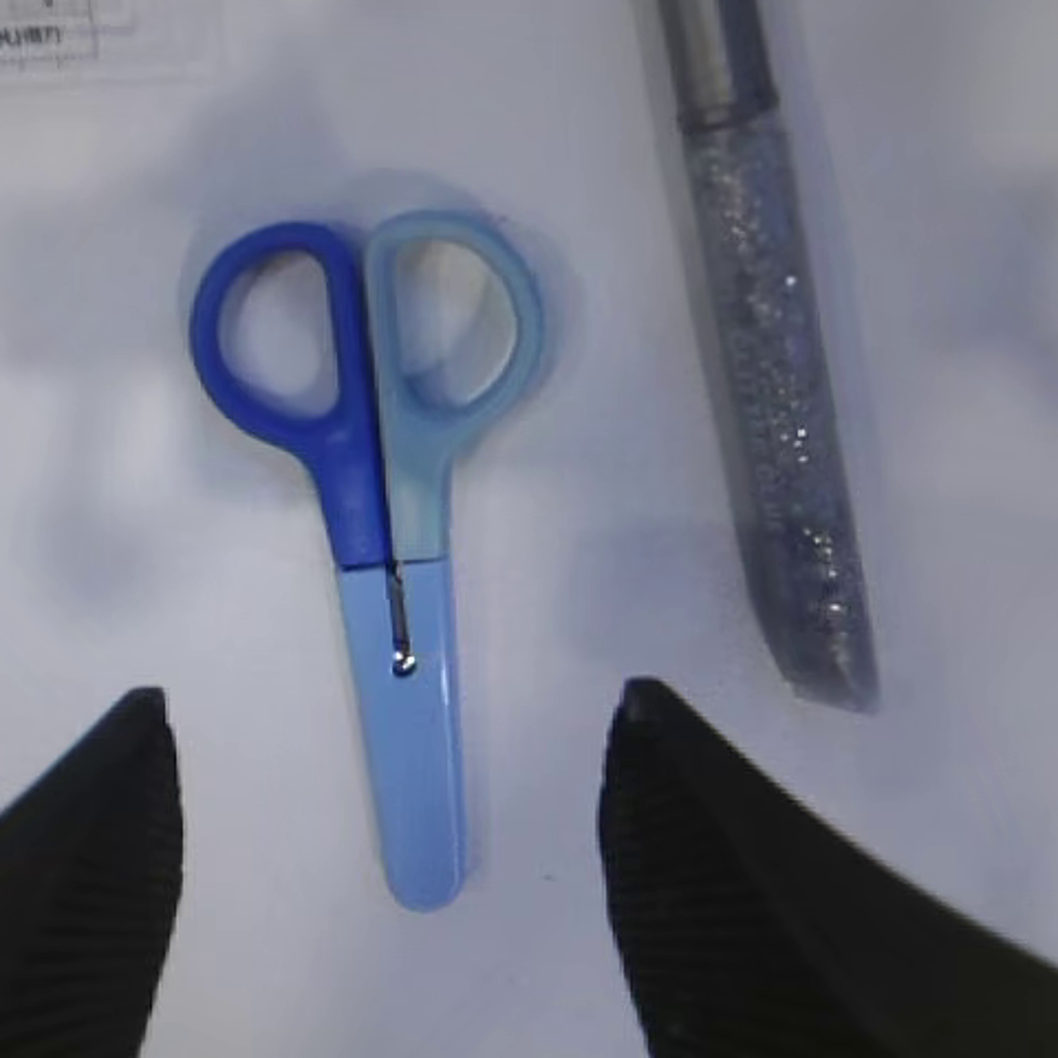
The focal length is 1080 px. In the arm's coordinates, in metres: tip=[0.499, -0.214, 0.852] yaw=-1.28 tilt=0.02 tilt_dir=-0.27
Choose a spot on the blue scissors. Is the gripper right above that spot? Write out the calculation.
Blue scissors: pixel (382, 530)
Where the gripper would land: (376, 511)
Error right in the image: about 0.001 m
Error up in the image: about -0.003 m
Image right, in the arm's axes = (cos(yaw), sin(yaw)) = (cos(-1.28), sin(-1.28)) = (0.287, -0.958)
Image up, in the arm's axes = (-sin(yaw), cos(yaw)) = (0.958, 0.287)
Move = error right * image right + error up * image up = 0.001 * (0.287, -0.958) + (-0.003) * (0.958, 0.287) = (-0.003, -0.002) m
Target = tip + move = (0.499, -0.214) + (-0.003, -0.002) = (0.496, -0.216) m
Distance to move = sqrt((-0.003)^2 + (-0.002)^2) = 0.004 m
Lined up (within 0.02 m)? 0.004 < 0.02, so yes
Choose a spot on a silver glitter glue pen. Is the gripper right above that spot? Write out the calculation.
Silver glitter glue pen: pixel (772, 353)
Where the gripper would land: (376, 511)
Error right in the image: about 0.058 m
Error up in the image: about 0.026 m
Image right, in the arm's axes = (cos(yaw), sin(yaw)) = (cos(-1.28), sin(-1.28)) = (0.287, -0.958)
Image up, in the arm's axes = (-sin(yaw), cos(yaw)) = (0.958, 0.287)
Move = error right * image right + error up * image up = 0.058 * (0.287, -0.958) + 0.026 * (0.958, 0.287) = (0.042, -0.048) m
Target = tip + move = (0.499, -0.214) + (0.042, -0.048) = (0.541, -0.262) m
Distance to move = sqrt(0.042^2 + (-0.048)^2) = 0.064 m
Lined up (within 0.02 m)? 0.064 >= 0.02, so no
